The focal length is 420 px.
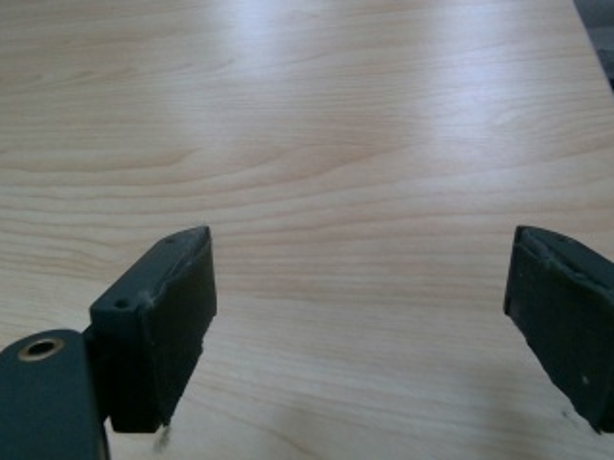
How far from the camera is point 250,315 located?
0.15m

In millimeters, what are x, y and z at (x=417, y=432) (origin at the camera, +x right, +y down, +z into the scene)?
(30, 54, 110)

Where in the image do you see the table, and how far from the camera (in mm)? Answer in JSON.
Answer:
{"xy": [306, 125], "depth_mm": 217}

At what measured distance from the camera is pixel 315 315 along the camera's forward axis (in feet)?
0.46

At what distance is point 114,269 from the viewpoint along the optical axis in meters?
0.17

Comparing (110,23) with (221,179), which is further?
(110,23)

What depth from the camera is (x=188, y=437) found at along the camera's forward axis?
0.401ft

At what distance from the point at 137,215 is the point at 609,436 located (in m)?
0.19

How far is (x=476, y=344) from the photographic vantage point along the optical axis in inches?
4.79

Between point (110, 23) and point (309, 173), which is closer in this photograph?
point (309, 173)

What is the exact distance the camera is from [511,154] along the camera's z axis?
17.1cm

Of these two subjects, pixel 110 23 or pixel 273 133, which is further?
pixel 110 23

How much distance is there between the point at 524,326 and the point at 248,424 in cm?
8.0

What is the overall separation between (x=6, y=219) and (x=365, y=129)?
0.607ft

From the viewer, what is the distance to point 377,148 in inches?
7.57

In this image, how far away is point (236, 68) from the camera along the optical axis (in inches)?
11.01

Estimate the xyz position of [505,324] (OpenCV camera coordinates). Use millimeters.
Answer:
(60, 29, 124)

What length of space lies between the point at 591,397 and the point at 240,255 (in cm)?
12.4
